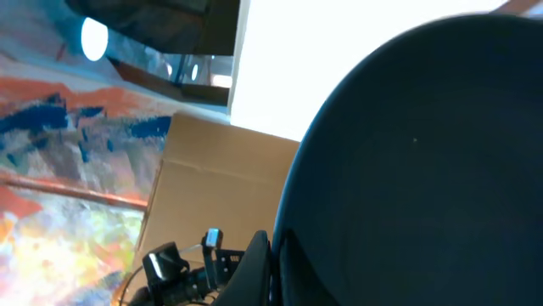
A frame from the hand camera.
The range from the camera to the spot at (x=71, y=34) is 1.230 metres.
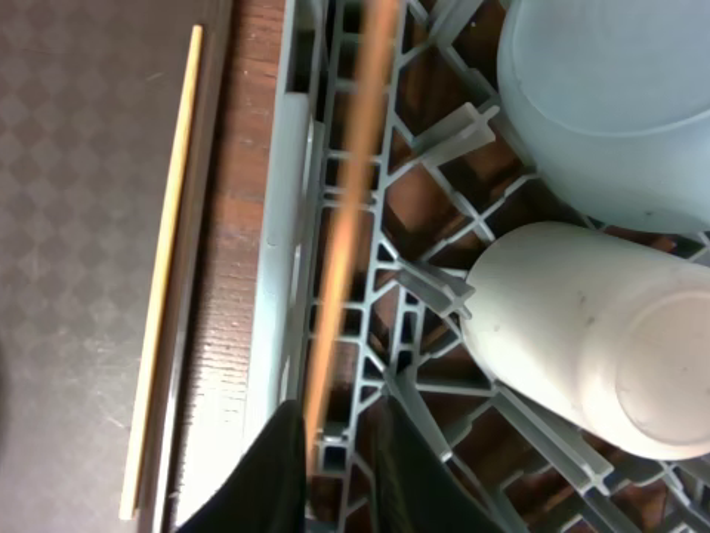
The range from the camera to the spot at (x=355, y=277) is 0.226 metres.
